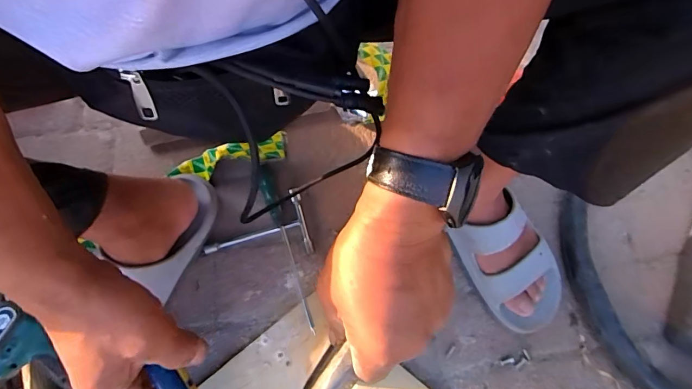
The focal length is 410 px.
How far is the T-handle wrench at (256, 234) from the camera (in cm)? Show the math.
Opposite edges: (204, 253), (301, 199)
Actual size across the view ≈ 15.5 cm
Apparent size = √((301 - 204)² + (253 - 199)²) = 111 px
Depth = focal length · actual size / apparent size = 410 · 15.5 / 111 = 57.3 cm
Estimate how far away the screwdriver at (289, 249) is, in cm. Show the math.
Opposite edges: (260, 165), (314, 334)
Actual size across the view ≈ 24.0 cm
Apparent size = √((314 - 260)² + (334 - 165)²) = 177 px
Depth = focal length · actual size / apparent size = 410 · 24.0 / 177 = 55.6 cm
